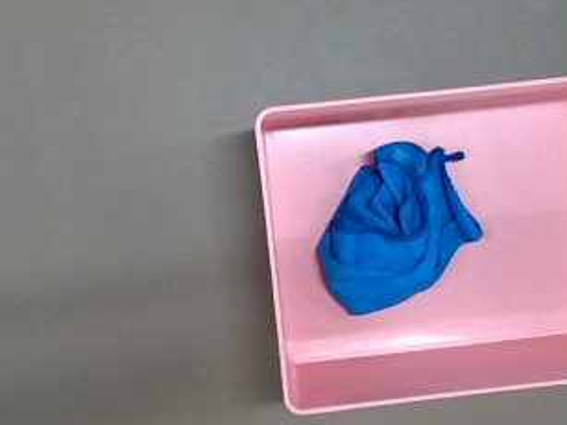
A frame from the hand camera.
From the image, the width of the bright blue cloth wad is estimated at fourteen centimetres.
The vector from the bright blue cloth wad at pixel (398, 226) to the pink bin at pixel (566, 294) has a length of eighteen centimetres.
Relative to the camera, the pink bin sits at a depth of sixty-five centimetres.
